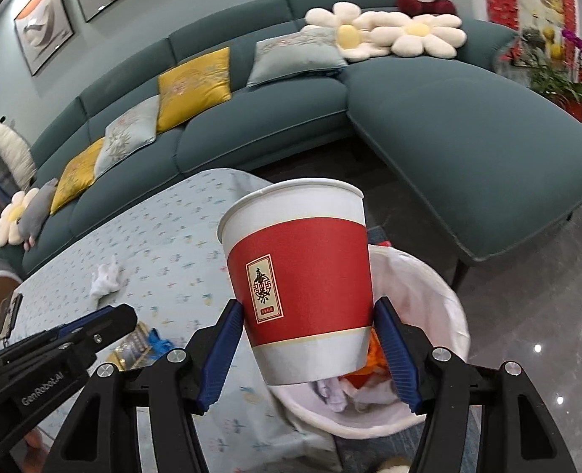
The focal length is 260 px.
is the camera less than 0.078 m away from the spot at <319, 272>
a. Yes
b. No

b

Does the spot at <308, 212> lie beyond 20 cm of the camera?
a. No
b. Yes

a

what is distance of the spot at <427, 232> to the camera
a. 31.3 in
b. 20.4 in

a

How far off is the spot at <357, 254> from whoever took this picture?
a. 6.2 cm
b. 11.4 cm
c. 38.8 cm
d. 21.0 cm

b

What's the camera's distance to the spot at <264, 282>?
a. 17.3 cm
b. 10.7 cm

b

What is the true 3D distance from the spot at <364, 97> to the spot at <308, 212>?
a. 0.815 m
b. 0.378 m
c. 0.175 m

a

